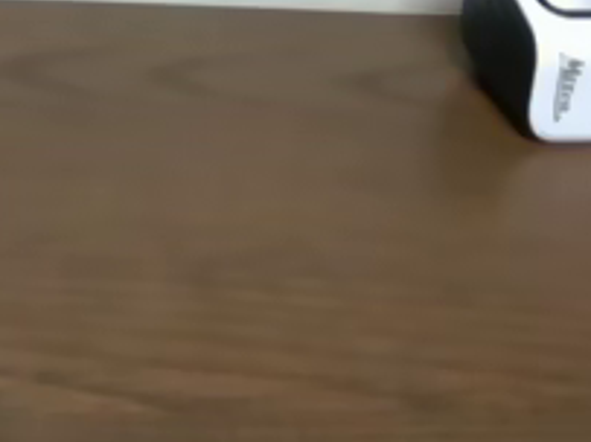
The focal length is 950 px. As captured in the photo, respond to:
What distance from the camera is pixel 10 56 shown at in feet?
1.688

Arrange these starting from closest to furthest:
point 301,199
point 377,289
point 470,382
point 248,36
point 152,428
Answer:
1. point 152,428
2. point 470,382
3. point 377,289
4. point 301,199
5. point 248,36

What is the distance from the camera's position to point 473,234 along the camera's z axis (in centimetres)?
43.7

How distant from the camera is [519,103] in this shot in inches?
20.14

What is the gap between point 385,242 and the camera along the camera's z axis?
1.389 ft

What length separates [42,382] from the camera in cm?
32.6

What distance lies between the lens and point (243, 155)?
1.525 ft

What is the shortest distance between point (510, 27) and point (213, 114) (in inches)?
6.43

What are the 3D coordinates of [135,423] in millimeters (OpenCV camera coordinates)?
(-55, 68, 319)

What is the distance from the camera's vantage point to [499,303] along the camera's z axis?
0.399 m

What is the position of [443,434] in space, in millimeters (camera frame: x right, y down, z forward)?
(49, 72, 339)

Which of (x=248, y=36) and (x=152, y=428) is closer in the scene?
(x=152, y=428)

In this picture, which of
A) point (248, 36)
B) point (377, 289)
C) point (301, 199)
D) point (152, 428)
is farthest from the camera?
point (248, 36)

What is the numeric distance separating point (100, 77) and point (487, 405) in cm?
27.5

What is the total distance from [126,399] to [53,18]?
311mm

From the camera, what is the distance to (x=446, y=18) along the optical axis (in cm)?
63.4

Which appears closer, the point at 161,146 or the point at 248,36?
the point at 161,146

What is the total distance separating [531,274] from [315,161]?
0.376ft

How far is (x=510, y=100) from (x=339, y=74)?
9.6 cm

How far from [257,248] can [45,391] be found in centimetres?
11.8

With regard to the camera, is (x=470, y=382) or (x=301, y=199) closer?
(x=470, y=382)

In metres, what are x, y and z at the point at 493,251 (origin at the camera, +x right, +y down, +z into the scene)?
(0.084, 0.012, 0.429)

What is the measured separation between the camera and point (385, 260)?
1.357ft
